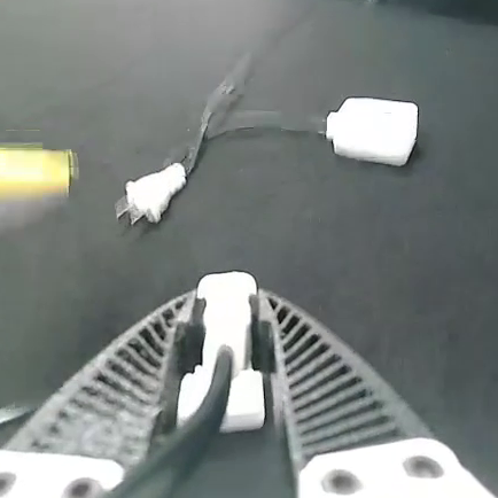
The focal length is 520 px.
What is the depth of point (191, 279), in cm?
27.0
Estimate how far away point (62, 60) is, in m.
0.44
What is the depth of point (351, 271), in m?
0.26
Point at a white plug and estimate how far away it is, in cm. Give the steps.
Position in the image: (371, 130)
Opposite edges: (327, 125), (416, 135)
Size in the image = √((416 - 327)² + (135 - 125)²) = 90 px
True size ≈ 5.4 cm
Distance from the camera = focal length · true size / size in the image = 520 · 5.4 / 90 = 31.2 cm
